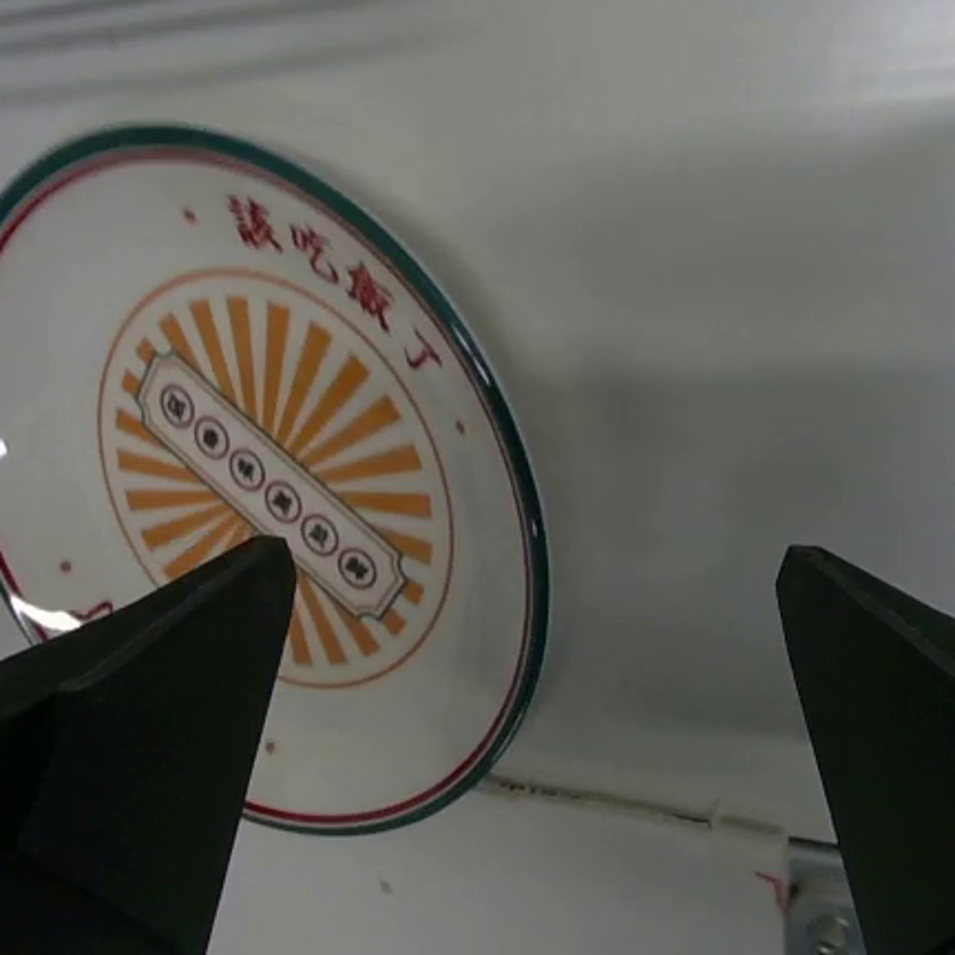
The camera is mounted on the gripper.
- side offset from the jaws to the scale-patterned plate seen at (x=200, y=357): Left by 9 centimetres
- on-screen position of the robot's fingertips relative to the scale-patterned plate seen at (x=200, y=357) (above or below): Below
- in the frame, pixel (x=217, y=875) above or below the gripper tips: Below
